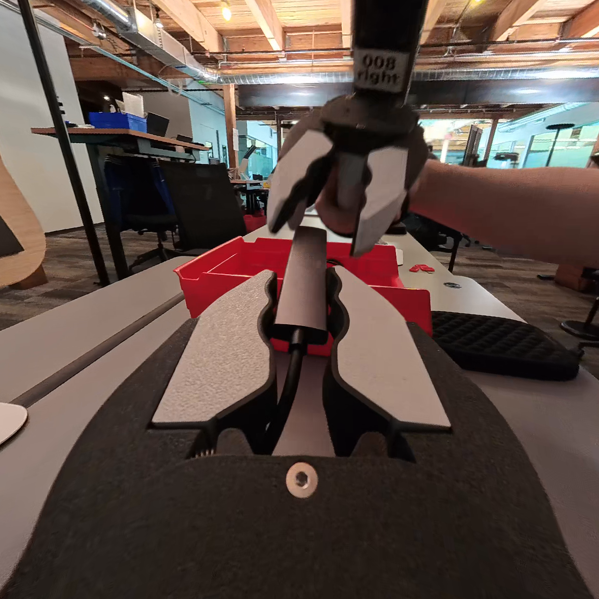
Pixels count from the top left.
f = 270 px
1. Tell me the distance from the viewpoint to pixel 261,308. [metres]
0.099 m.
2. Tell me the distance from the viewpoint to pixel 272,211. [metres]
0.169 m.
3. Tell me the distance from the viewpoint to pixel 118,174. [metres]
2.518 m.
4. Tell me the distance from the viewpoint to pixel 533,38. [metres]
4.201 m.
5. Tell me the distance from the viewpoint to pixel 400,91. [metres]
0.202 m.
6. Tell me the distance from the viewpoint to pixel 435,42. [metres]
4.501 m.
